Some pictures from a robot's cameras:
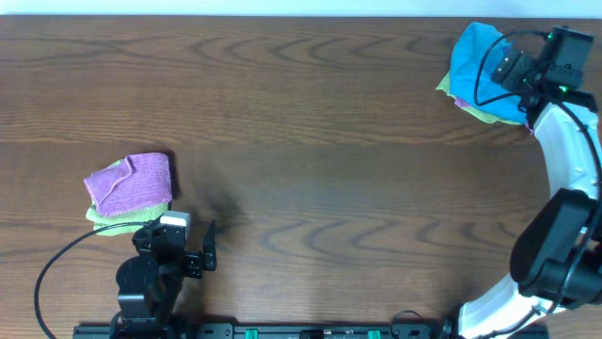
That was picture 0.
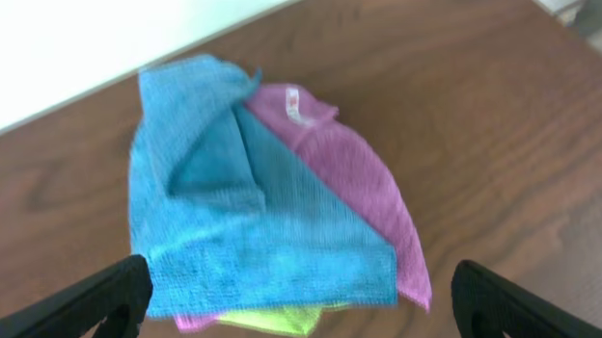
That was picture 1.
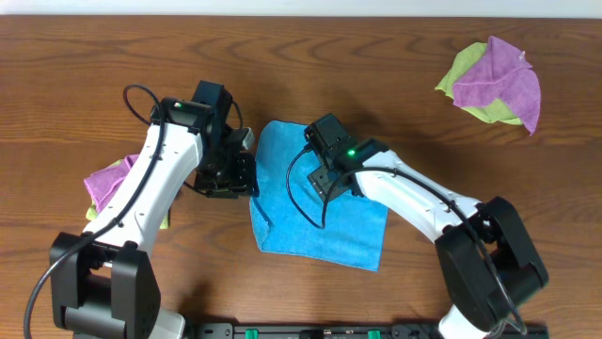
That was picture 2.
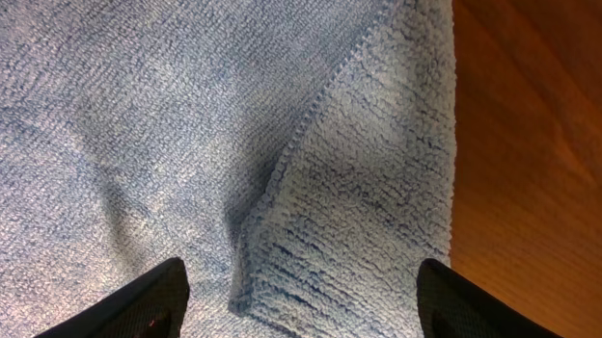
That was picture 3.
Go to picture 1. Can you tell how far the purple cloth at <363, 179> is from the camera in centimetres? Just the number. 22.9
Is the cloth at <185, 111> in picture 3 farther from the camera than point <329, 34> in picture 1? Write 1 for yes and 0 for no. 0
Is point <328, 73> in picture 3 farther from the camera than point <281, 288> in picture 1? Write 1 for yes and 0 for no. 0
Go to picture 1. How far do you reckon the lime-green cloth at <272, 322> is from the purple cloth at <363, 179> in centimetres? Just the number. 12.5
